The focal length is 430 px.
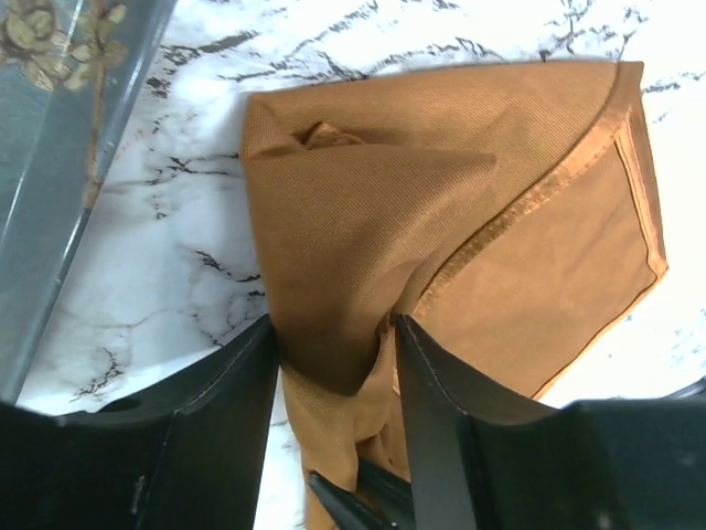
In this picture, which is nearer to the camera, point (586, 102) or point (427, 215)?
point (427, 215)

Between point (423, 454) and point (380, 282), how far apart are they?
0.050 meters

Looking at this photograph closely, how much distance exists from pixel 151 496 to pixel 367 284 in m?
0.076

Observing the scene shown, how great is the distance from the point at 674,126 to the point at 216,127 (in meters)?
0.212

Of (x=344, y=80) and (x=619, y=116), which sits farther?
(x=619, y=116)

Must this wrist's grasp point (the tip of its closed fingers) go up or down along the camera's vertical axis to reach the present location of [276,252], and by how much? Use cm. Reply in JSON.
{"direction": "up", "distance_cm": 2.4}

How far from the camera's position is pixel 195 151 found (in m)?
0.110

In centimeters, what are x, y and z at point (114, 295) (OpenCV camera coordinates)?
(-6.8, 0.7, 12.0)

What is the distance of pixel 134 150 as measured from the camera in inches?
4.05

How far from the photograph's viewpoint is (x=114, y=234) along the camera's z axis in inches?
4.38

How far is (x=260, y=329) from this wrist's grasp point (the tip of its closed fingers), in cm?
3.1

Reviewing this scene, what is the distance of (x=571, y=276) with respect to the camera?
0.229 meters

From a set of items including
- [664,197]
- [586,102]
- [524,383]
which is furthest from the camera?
[524,383]

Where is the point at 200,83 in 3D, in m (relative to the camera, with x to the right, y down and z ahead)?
(-0.037, -0.044, 0.102)

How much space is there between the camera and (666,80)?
7.18 inches

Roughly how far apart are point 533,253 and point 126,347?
0.171 metres

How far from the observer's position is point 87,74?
0.269 feet

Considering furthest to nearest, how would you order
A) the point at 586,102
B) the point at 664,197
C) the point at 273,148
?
the point at 664,197 > the point at 586,102 > the point at 273,148

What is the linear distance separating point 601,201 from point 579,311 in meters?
0.083

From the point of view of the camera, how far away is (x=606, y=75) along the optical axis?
15.7cm

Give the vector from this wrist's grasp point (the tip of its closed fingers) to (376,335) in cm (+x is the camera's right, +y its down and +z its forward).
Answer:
(1.3, 0.3, -0.6)

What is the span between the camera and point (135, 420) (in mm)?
61

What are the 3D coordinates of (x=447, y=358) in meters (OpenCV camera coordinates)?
(0.022, 0.021, 0.102)

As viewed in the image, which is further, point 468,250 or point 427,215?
point 468,250

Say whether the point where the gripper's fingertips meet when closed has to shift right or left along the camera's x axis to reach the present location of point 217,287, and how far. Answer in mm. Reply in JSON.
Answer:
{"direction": "left", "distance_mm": 37}

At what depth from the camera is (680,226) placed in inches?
10.46

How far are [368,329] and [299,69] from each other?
0.078 meters
